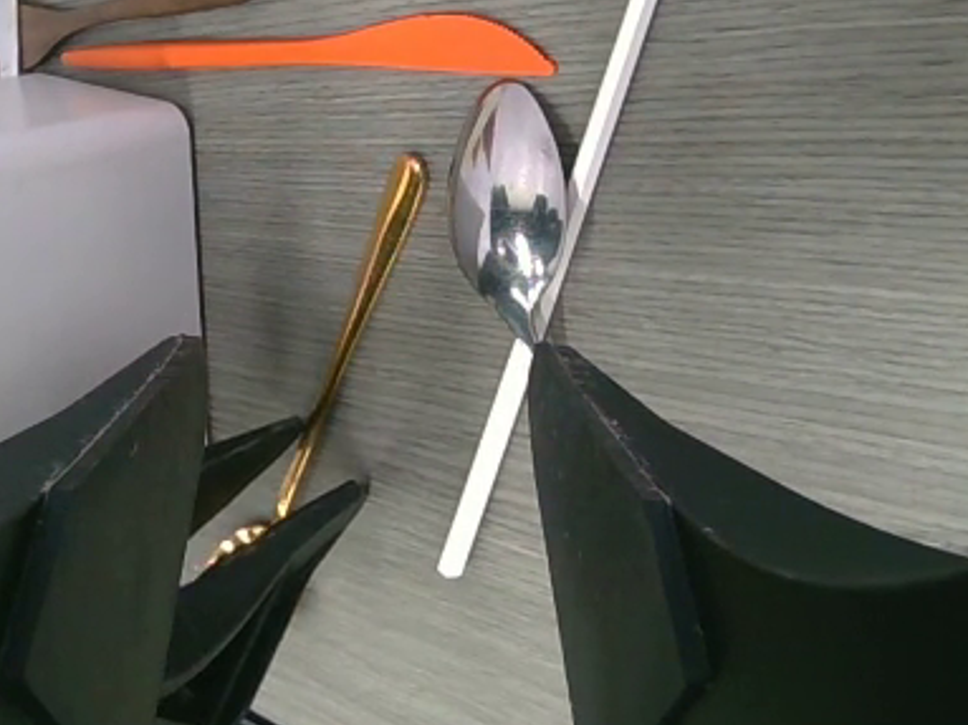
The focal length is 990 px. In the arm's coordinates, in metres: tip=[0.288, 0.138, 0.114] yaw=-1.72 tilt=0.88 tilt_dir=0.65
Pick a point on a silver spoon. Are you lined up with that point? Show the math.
Silver spoon: at (509, 185)
Going straight down, the gripper lands at: (658, 217)
Error right in the image ≈ -0.034 m
Error up in the image ≈ 0.003 m
Image right, in the arm's axes = (cos(yaw), sin(yaw)) = (cos(-1.72), sin(-1.72)) = (-0.149, -0.989)
Image up, in the arm's axes = (-sin(yaw), cos(yaw)) = (0.989, -0.149)
Move = error right · image right + error up · image up = -0.034 · (-0.149, -0.989) + 0.003 · (0.989, -0.149) = (0.008, 0.033) m
Target = tip + move = (0.288, 0.138) + (0.008, 0.033) = (0.296, 0.171) m
Length of the move = √(0.008² + 0.033²) = 0.034 m
Lined up (within 0.02 m)? 0.034 ≥ 0.02, so no
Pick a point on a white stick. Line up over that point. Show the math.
White stick: at (638, 21)
Going straight down, the gripper lands at: (658, 217)
Error right in the image ≈ -0.007 m
Error up in the image ≈ 0.042 m
Image right, in the arm's axes = (cos(yaw), sin(yaw)) = (cos(-1.72), sin(-1.72)) = (-0.149, -0.989)
Image up, in the arm's axes = (-sin(yaw), cos(yaw)) = (0.989, -0.149)
Move = error right · image right + error up · image up = -0.007 · (-0.149, -0.989) + 0.042 · (0.989, -0.149) = (0.043, 0.001) m
Target = tip + move = (0.288, 0.138) + (0.043, 0.001) = (0.331, 0.139) m
Length of the move = √(0.043² + 0.001²) = 0.043 m
Lined up already (within 0.02 m)? 0.043 ≥ 0.02, so no
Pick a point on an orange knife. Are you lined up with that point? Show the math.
Orange knife: at (423, 41)
Going straight down, the gripper lands at: (658, 217)
Error right in the image ≈ -0.066 m
Error up in the image ≈ 0.034 m
Image right, in the arm's axes = (cos(yaw), sin(yaw)) = (cos(-1.72), sin(-1.72)) = (-0.149, -0.989)
Image up, in the arm's axes = (-sin(yaw), cos(yaw)) = (0.989, -0.149)
Move = error right · image right + error up · image up = -0.066 · (-0.149, -0.989) + 0.034 · (0.989, -0.149) = (0.043, 0.060) m
Target = tip + move = (0.288, 0.138) + (0.043, 0.060) = (0.331, 0.198) m
Length of the move = √(0.043² + 0.060²) = 0.074 m
Lined up (within 0.02 m)? 0.074 ≥ 0.02, so no
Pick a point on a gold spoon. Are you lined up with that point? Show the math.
Gold spoon: at (408, 185)
Going straight down, the gripper lands at: (658, 217)
Error right in the image ≈ -0.069 m
Error up in the image ≈ -0.004 m
Image right, in the arm's axes = (cos(yaw), sin(yaw)) = (cos(-1.72), sin(-1.72)) = (-0.149, -0.989)
Image up, in the arm's axes = (-sin(yaw), cos(yaw)) = (0.989, -0.149)
Move = error right · image right + error up · image up = -0.069 · (-0.149, -0.989) + (-0.004) · (0.989, -0.149) = (0.006, 0.069) m
Target = tip + move = (0.288, 0.138) + (0.006, 0.069) = (0.294, 0.207) m
Length of the move = √(0.006² + 0.069²) = 0.069 m
Lined up (within 0.02 m)? 0.069 ≥ 0.02, so no
